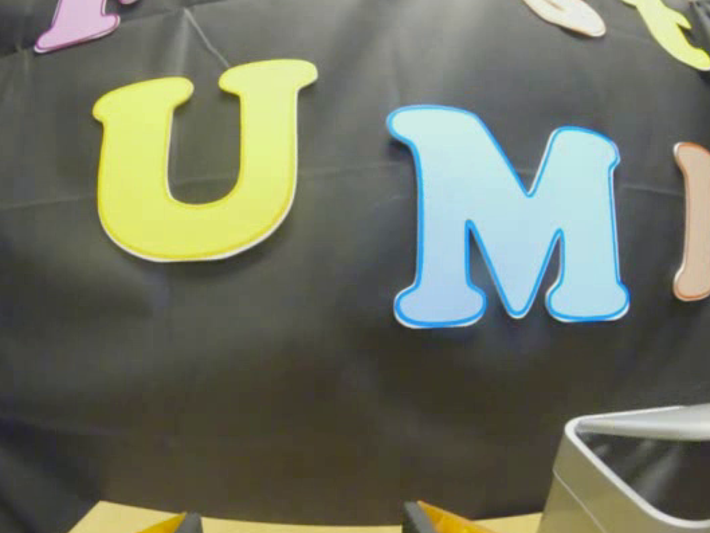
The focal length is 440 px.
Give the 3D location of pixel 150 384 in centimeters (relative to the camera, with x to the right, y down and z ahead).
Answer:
(-29.3, 18.9, 54.5)

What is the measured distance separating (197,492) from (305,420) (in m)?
0.226

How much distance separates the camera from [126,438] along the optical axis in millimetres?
537

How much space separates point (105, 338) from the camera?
54.3 cm

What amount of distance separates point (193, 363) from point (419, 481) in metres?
0.394

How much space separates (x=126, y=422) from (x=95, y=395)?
68 millimetres

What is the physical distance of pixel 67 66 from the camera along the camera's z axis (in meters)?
0.579

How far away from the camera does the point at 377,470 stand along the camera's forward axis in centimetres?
56.6

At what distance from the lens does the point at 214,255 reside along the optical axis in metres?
0.564

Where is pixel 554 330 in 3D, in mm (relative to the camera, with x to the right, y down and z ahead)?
(301, 97, 585)

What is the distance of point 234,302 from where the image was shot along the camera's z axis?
56.2 centimetres

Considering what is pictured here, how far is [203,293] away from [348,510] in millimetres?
436

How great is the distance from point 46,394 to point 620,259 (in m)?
0.957

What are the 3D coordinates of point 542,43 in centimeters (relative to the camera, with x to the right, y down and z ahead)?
(35.7, -47.4, 63.8)

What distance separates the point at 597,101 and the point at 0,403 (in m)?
1.214

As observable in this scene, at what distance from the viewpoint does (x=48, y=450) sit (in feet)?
1.716

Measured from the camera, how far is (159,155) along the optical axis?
0.570 metres

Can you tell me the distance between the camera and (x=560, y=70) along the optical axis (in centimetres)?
63.3
